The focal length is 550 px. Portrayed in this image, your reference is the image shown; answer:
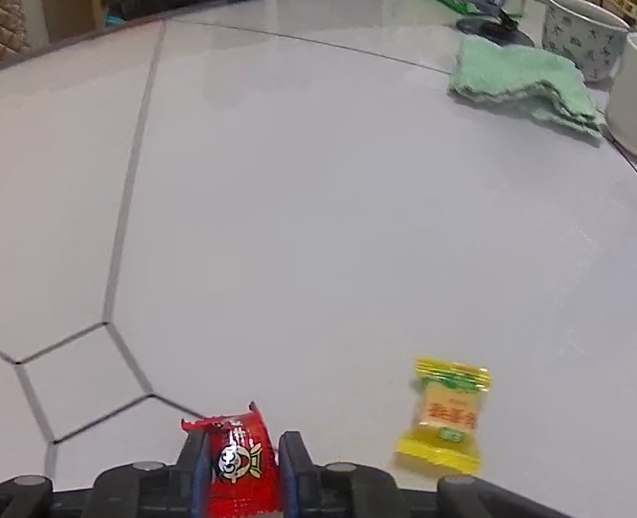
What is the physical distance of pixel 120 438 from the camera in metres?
0.189

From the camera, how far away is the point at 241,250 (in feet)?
0.880

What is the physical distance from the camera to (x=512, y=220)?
12.11 inches

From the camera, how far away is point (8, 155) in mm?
319

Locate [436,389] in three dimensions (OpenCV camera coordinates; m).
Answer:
(0.047, 0.050, 0.204)

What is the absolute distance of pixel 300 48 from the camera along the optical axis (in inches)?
18.02

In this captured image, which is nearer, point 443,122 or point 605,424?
point 605,424

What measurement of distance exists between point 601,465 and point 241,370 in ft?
0.530

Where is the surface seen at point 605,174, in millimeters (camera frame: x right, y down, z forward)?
(215, -67, 363)

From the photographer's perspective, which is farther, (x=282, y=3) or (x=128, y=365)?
(x=282, y=3)

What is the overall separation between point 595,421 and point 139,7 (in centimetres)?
130.8

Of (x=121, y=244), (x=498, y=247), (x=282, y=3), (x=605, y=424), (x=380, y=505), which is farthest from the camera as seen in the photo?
(x=282, y=3)

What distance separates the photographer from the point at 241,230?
0.916 ft

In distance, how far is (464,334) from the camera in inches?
9.56

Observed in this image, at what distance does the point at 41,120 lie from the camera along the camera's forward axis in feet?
1.152

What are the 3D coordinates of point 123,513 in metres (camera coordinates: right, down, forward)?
(-0.031, 0.041, 0.077)

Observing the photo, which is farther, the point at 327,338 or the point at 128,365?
the point at 327,338

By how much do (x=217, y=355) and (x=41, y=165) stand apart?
7.42 inches

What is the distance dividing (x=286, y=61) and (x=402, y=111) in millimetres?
114

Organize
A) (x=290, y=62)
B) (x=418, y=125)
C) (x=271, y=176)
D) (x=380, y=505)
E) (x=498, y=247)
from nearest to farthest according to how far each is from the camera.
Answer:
1. (x=380, y=505)
2. (x=498, y=247)
3. (x=271, y=176)
4. (x=418, y=125)
5. (x=290, y=62)

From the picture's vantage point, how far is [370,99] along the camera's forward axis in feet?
1.300

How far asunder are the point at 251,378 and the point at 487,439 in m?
0.100

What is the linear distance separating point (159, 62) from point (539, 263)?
0.334 m
